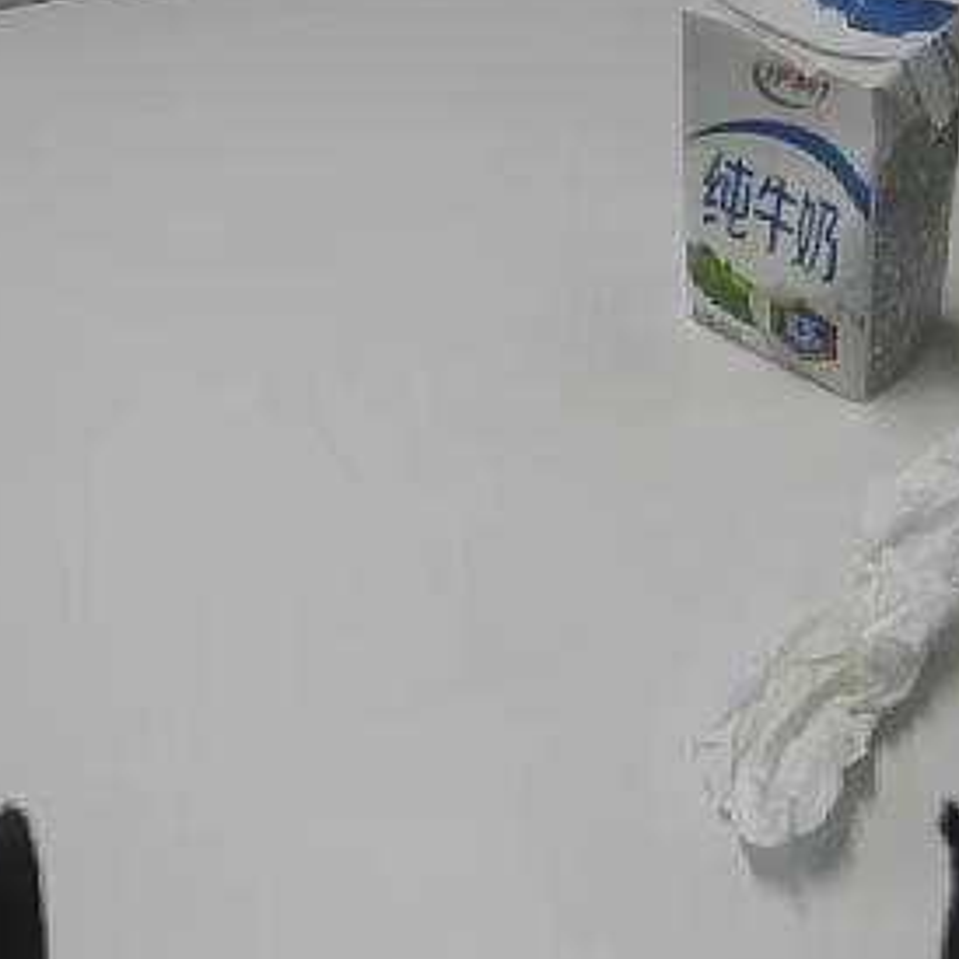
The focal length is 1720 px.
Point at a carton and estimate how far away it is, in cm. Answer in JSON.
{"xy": [824, 194], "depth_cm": 42.7}
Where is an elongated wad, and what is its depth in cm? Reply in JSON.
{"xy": [862, 649], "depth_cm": 38.8}
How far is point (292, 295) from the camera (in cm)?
53.6
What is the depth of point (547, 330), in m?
0.506
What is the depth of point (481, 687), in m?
0.420
